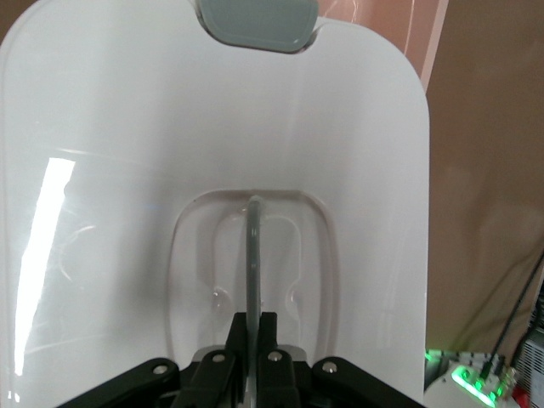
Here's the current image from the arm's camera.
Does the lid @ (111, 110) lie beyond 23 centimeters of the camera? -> no
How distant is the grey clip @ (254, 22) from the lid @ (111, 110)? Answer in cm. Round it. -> 9
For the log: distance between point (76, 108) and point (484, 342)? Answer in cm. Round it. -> 80
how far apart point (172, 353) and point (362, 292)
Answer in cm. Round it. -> 12
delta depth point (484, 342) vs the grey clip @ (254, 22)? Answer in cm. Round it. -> 49
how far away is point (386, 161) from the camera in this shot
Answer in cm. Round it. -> 20
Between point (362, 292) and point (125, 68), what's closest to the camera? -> point (125, 68)
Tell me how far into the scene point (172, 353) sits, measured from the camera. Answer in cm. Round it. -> 18
